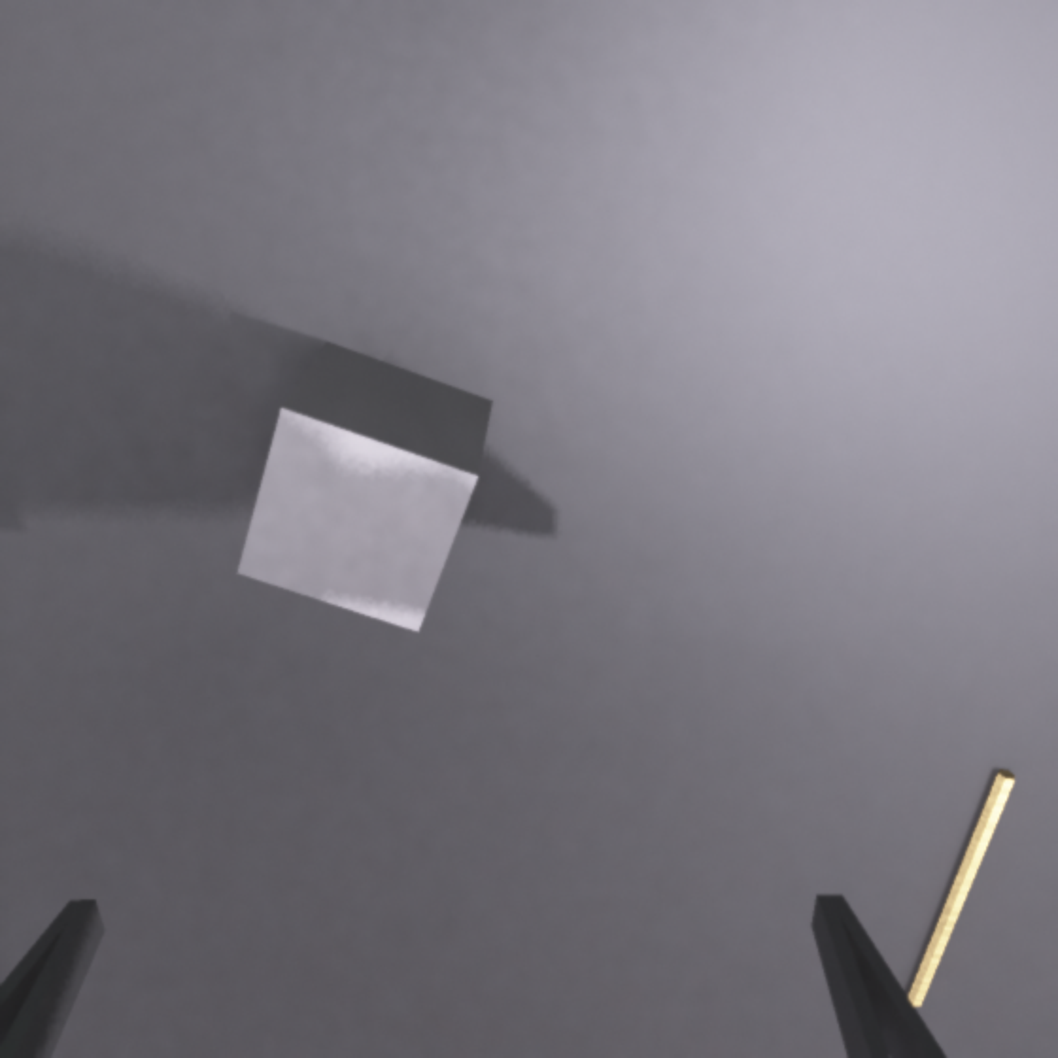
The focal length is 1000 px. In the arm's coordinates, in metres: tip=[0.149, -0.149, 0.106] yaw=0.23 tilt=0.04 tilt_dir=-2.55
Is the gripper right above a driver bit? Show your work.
Driver bit: at (962, 883)
Spot straight below the gripper: (500, 566)
Error right in the picture ≈ 0.093 m
Error up in the picture ≈ -0.073 m
Picture right, in the arm's axes = (cos(yaw), sin(yaw)) = (cos(0.23), sin(0.23)) = (0.974, 0.228)
Picture up, in the arm's axes = (-sin(yaw), cos(yaw)) = (-0.228, 0.974)
Move = error right × picture right + error up × picture up = 0.093 × (0.974, 0.228) + (-0.073) × (-0.228, 0.974) = (0.107, -0.050) m
New position = tip + move = (0.149, -0.149) + (0.107, -0.050) = (0.256, -0.199) m
Distance to move = √(0.107² + (-0.050)²) = 0.118 m
Lined up (within 0.02 m)? 0.118 ≥ 0.02, so no
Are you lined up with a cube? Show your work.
Cube: at (365, 486)
Spot straight below the gripper: (500, 566)
Error right in the picture ≈ -0.016 m
Error up in the picture ≈ 0.029 m
Picture right, in the arm's axes = (cos(yaw), sin(yaw)) = (cos(0.23), sin(0.23)) = (0.974, 0.228)
Picture up, in the arm's axes = (-sin(yaw), cos(yaw)) = (-0.228, 0.974)
Move = error right × picture right + error up × picture up = -0.016 × (0.974, 0.228) + 0.029 × (-0.228, 0.974) = (-0.022, 0.025) m
New position = tip + move = (0.149, -0.149) + (-0.022, 0.025) = (0.127, -0.124) m
Distance to move = √((-0.022)² + 0.025²) = 0.033 m
Lined up (within 0.02 m)? 0.033 ≥ 0.02, so no
